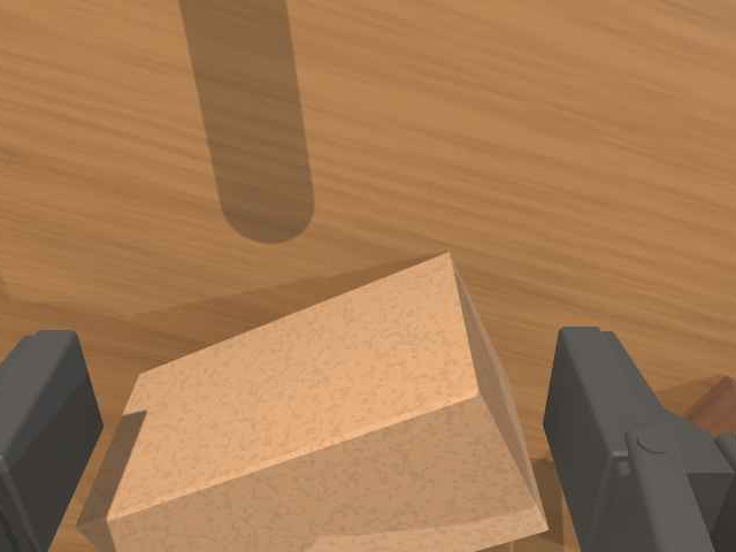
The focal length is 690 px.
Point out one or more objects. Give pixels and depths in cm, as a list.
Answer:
- box [326, 435]: 12.9 cm

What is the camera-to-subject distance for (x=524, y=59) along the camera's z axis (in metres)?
0.14

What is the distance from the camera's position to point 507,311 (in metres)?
0.17

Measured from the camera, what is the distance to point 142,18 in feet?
0.44

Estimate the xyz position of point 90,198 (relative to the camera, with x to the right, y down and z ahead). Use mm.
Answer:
(-63, -18, 156)

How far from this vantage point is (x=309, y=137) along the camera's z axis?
0.486 feet

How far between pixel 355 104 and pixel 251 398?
0.220 feet

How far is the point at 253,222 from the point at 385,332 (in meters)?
0.04

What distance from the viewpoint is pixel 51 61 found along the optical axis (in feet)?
0.46

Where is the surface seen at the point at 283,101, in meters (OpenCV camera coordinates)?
(-0.018, -0.036, 0.144)

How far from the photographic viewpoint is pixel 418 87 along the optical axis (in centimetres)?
14.3

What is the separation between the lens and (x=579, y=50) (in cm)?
13.9

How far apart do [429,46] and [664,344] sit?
99mm

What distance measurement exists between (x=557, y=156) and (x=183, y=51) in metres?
0.08

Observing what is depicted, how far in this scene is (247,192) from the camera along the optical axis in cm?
15.5
